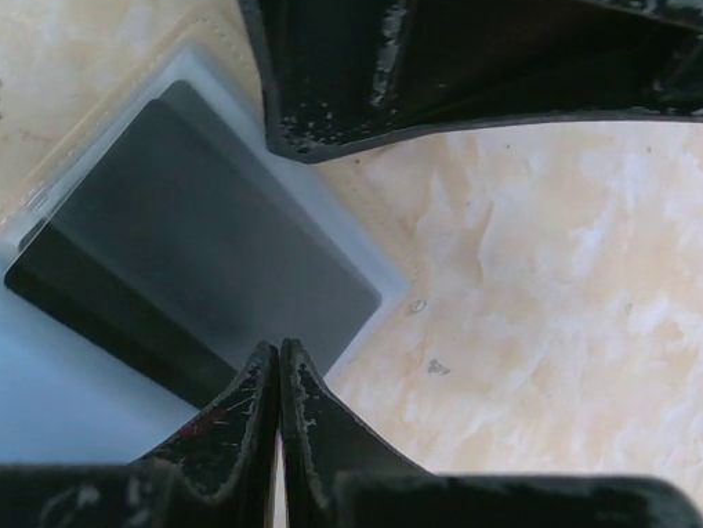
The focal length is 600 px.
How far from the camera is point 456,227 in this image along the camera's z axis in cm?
19.6

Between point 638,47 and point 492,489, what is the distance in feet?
0.26

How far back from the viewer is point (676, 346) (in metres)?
0.28

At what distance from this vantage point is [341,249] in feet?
0.57

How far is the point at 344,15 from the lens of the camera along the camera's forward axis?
0.10 metres

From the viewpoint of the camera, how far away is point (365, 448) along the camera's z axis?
3.27 inches

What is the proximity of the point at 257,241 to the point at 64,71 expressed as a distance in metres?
0.06

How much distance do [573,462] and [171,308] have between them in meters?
0.19

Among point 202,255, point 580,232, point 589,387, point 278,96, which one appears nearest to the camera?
point 278,96

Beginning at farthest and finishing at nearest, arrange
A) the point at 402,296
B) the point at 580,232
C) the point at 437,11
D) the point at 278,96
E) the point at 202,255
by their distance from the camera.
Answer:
the point at 580,232 → the point at 402,296 → the point at 202,255 → the point at 278,96 → the point at 437,11

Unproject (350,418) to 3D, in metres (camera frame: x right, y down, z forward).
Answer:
(0.000, 0.025, 0.095)

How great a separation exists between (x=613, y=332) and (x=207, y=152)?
0.614ft

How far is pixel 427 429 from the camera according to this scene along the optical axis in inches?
8.31

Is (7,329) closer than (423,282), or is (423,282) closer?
(7,329)

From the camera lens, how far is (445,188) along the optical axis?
0.19 m

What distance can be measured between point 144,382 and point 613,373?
0.650ft

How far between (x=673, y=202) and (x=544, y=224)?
7.3cm

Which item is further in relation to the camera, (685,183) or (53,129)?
(685,183)

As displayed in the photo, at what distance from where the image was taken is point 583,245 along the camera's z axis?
0.758ft

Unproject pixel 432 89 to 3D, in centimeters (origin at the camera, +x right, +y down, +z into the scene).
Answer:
(1.5, -3.2, 11.1)

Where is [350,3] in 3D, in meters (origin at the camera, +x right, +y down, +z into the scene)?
(0.000, -0.043, 0.099)

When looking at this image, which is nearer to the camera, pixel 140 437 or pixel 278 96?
pixel 278 96

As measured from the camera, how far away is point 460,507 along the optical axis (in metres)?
0.03
